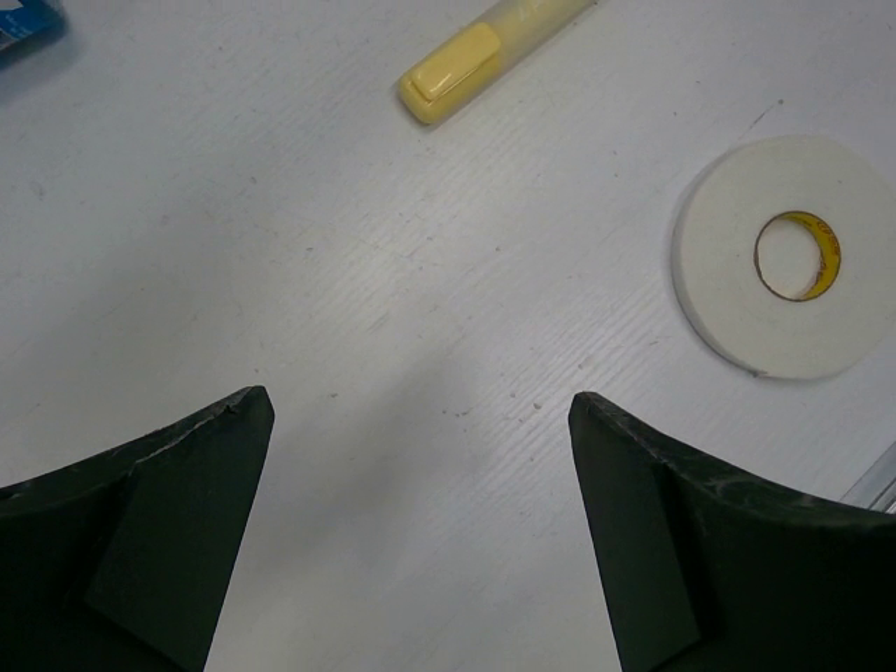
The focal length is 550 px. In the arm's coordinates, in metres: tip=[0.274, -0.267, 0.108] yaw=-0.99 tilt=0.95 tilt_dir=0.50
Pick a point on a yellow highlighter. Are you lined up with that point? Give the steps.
Yellow highlighter: at (514, 27)
Going straight down, the gripper lands at: (405, 393)
Offset right in the image: about 0.045 m
Offset up in the image: about 0.155 m
Image right, in the arm's axes = (cos(yaw), sin(yaw)) = (cos(-0.99), sin(-0.99)) = (0.549, -0.836)
Image up, in the arm's axes = (-sin(yaw), cos(yaw)) = (0.836, 0.549)
Move = offset right * image right + offset up * image up = 0.045 * (0.549, -0.836) + 0.155 * (0.836, 0.549) = (0.154, 0.047) m
Goal = tip + move = (0.274, -0.267) + (0.154, 0.047) = (0.428, -0.220) m
Length of the move = sqrt(0.154^2 + 0.047^2) = 0.161 m
Lined up (within 0.02 m)? 0.161 >= 0.02, so no
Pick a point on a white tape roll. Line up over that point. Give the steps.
White tape roll: at (804, 178)
Going straight down, the gripper lands at: (405, 393)
Offset right in the image: about 0.180 m
Offset up in the image: about 0.096 m
Image right, in the arm's axes = (cos(yaw), sin(yaw)) = (cos(-0.99), sin(-0.99)) = (0.549, -0.836)
Image up, in the arm's axes = (-sin(yaw), cos(yaw)) = (0.836, 0.549)
Move = offset right * image right + offset up * image up = 0.180 * (0.549, -0.836) + 0.096 * (0.836, 0.549) = (0.179, -0.098) m
Goal = tip + move = (0.274, -0.267) + (0.179, -0.098) = (0.453, -0.365) m
Length of the move = sqrt(0.179^2 + (-0.098)^2) = 0.204 m
Lined up to begin with (within 0.02 m)? 0.204 >= 0.02, so no
